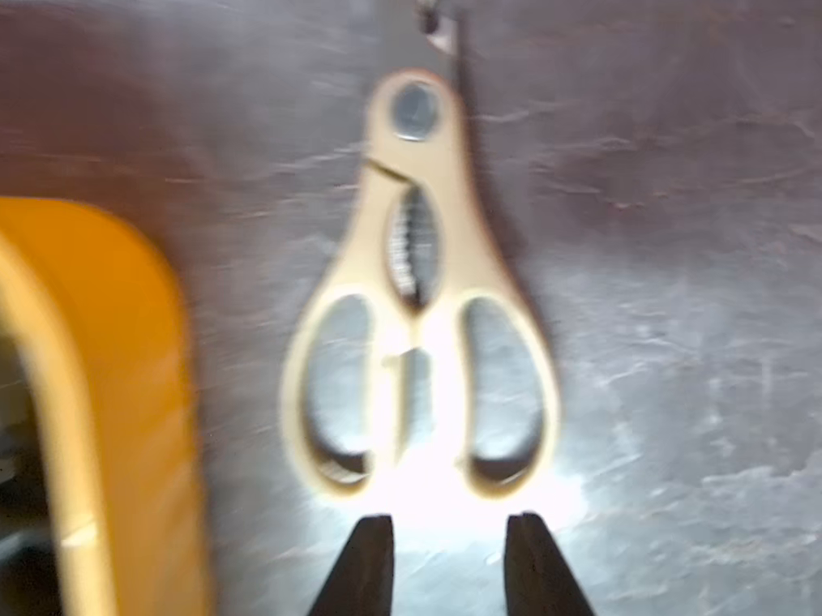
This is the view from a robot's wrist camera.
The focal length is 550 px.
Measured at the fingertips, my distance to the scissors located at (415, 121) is 10.5 cm.
